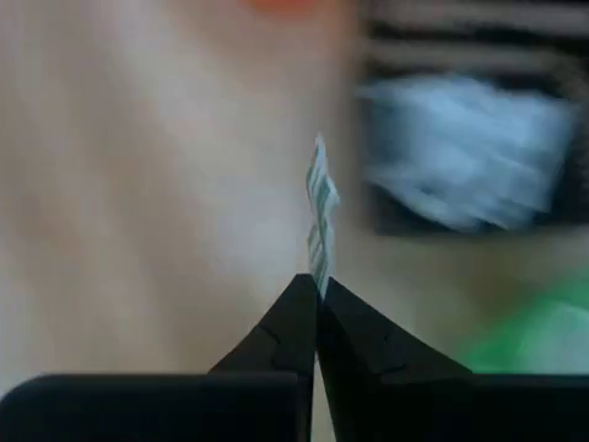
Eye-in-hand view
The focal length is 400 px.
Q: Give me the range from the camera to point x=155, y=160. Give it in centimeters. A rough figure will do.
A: 19 centimeters.
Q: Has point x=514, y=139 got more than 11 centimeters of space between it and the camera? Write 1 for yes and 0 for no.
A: 1
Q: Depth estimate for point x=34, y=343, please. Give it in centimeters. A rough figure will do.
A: 16 centimeters.
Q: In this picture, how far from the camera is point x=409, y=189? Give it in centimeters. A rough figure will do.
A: 20 centimeters.
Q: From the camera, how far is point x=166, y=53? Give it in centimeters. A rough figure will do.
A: 20 centimeters.
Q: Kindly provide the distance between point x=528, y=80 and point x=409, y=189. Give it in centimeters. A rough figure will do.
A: 10 centimeters.
